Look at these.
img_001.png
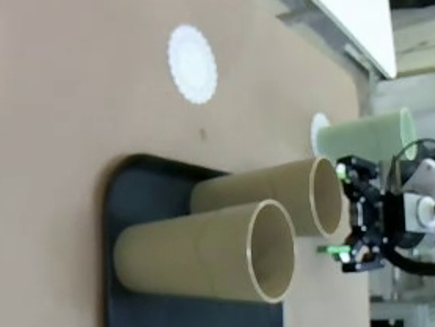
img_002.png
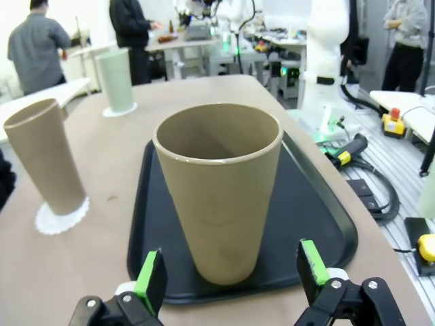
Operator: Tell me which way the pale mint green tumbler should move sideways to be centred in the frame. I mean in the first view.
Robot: left
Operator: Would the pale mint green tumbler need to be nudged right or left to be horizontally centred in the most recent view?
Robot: right
